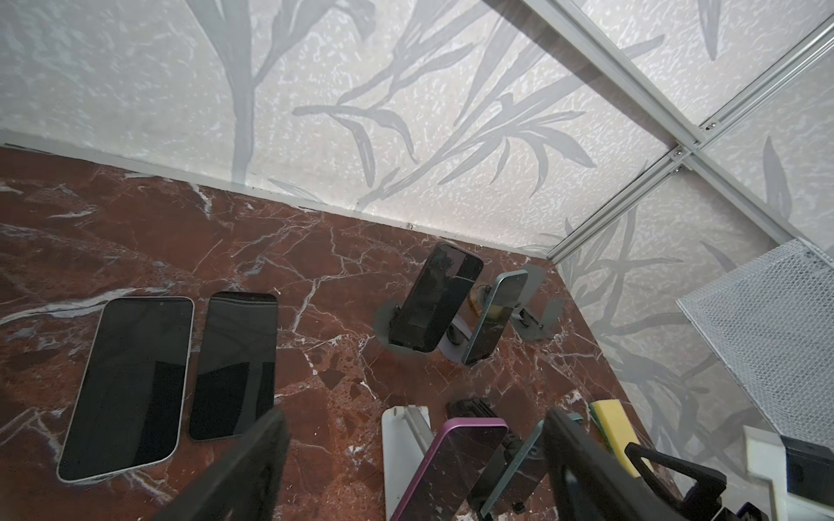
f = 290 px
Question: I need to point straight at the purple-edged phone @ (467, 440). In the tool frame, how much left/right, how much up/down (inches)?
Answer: 1.8 in right, 6.1 in down

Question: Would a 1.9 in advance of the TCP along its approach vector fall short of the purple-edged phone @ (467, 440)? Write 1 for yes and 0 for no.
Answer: 1

